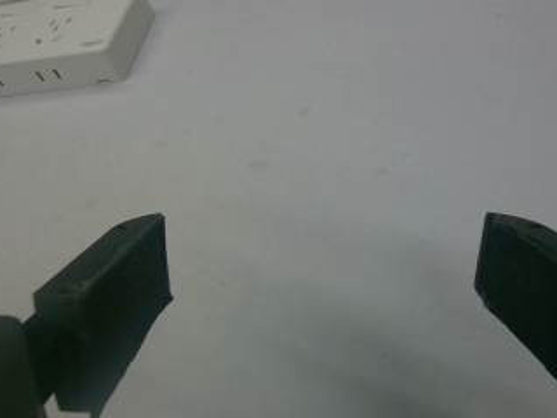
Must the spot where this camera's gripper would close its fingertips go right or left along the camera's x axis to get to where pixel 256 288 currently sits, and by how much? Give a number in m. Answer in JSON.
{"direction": "left", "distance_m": 0.020}

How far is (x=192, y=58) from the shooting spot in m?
0.262

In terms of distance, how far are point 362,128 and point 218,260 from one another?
0.097 metres

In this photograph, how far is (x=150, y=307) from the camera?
0.087 m

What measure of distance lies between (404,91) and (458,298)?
0.117m

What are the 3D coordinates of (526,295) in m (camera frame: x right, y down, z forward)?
(0.052, 0.018, 0.078)

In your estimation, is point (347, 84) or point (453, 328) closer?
point (453, 328)

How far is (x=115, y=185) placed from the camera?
200 mm

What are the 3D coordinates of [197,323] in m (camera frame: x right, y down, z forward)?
(-0.031, 0.044, 0.145)

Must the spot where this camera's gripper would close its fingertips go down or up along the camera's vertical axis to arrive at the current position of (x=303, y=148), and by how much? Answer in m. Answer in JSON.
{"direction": "up", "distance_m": 0.036}

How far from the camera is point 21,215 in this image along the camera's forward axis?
0.656ft

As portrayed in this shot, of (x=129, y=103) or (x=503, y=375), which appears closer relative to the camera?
(x=503, y=375)

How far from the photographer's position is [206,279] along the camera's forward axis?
0.511 ft

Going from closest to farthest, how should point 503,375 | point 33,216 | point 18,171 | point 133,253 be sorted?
point 133,253 → point 503,375 → point 33,216 → point 18,171

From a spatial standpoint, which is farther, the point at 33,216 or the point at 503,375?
the point at 33,216

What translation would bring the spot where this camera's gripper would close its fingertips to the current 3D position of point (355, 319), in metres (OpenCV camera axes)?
(0.016, 0.033, 0.022)

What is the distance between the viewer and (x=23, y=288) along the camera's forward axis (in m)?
0.171

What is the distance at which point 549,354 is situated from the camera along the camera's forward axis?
0.241 ft

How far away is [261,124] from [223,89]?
45 millimetres

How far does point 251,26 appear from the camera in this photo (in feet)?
0.897

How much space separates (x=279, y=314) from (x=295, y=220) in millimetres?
42

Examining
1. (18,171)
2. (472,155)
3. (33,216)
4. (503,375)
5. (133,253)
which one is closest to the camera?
(133,253)

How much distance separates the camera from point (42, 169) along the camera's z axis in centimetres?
22.0

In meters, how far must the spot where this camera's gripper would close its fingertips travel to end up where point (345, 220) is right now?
0.051

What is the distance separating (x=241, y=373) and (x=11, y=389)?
0.090 meters

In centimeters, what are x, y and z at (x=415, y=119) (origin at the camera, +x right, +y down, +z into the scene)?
(6.8, -4.5, 18.7)

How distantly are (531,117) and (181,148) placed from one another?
0.175 m
